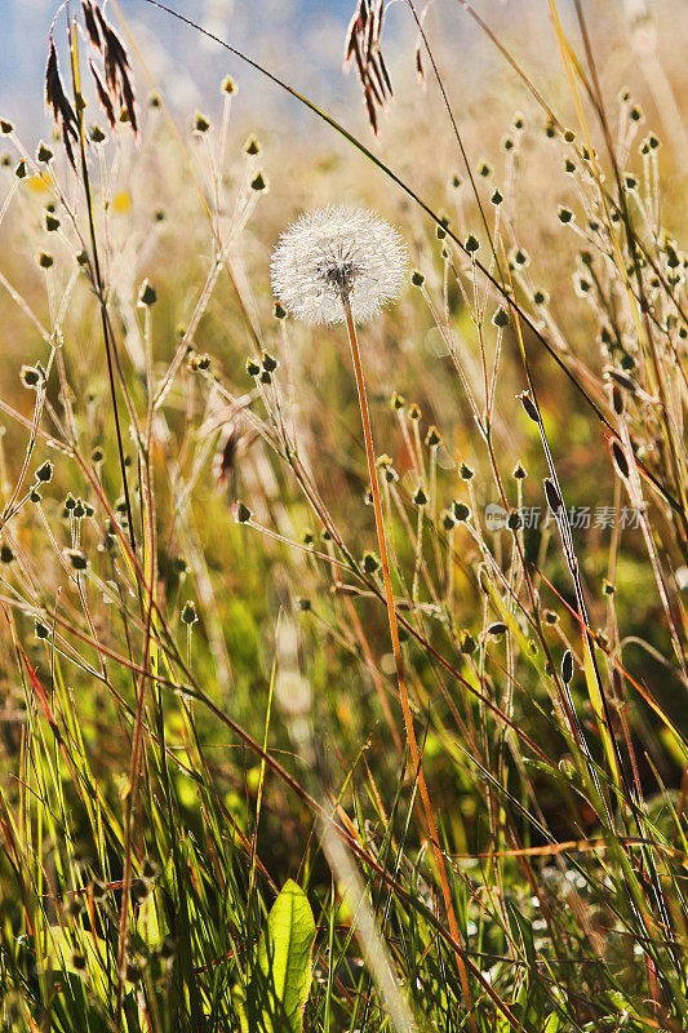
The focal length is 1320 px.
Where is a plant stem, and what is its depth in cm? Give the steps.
Pixel: (399, 656)
Endpoints: (342, 295), (471, 1028)
Size in pixels = √((471 − 342)² + (1028 − 295)²) = 744 px
Real size ≈ 22.9 cm
Depth = focal length × real size ÷ size in pixels = 1320 × 22.9 ÷ 744 = 40.6 cm
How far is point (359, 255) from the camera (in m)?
0.447
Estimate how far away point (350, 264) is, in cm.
44.5
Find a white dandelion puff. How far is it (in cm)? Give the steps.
Pixel: (338, 265)
Endpoints: (273, 278), (407, 252)
Size in pixels = √((407 − 273)² + (278 − 252)²) = 136 px
Real size ≈ 4.7 cm
Depth = focal length × real size ÷ size in pixels = 1320 × 4.7 ÷ 136 = 45.6 cm
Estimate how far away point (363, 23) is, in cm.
42.9
